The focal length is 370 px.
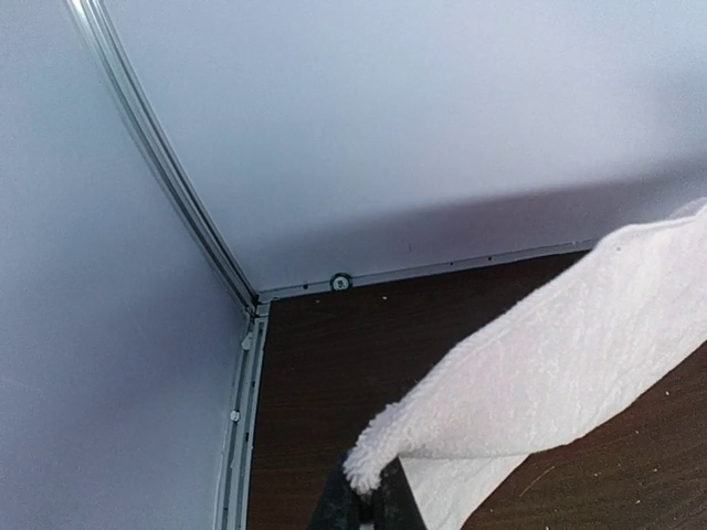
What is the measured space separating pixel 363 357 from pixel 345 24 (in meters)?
0.444

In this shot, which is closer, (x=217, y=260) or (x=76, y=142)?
(x=76, y=142)

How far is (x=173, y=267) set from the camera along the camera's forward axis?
0.487m

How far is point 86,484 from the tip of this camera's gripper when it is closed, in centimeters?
33.4

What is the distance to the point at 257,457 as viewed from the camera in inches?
17.88

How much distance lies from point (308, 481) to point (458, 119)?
51.1cm

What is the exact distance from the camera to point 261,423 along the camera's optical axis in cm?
49.0

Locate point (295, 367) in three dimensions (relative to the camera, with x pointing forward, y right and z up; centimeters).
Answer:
(54.4, -10.1, -13.7)

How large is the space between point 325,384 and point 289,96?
39.4cm

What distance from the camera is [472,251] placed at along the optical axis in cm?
62.2

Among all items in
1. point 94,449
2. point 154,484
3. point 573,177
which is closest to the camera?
point 94,449

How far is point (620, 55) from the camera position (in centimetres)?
36.5

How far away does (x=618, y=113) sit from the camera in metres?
0.427

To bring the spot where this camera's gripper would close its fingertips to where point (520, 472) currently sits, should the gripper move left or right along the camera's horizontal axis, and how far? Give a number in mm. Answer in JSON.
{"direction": "right", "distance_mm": 187}

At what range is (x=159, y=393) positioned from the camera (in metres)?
0.400

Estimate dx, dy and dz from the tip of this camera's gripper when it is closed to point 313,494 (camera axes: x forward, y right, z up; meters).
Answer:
(0.316, -0.063, -0.220)

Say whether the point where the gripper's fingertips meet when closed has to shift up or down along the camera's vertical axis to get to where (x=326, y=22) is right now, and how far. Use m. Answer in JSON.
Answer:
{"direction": "up", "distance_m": 0.346}

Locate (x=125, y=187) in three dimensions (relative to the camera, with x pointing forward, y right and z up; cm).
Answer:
(39.8, -30.2, 11.3)

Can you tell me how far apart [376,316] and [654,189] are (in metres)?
0.556

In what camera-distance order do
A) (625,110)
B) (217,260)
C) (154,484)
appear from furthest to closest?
(217,260)
(625,110)
(154,484)

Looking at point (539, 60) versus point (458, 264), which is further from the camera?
point (458, 264)

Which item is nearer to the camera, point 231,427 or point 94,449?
point 94,449

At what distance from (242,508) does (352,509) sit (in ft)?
1.494

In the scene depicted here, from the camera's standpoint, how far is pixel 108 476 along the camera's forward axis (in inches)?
10.85

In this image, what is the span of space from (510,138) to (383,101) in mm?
187

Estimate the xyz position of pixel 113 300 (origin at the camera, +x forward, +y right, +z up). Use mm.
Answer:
(354, -281, -28)

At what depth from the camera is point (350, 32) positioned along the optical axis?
37.0cm
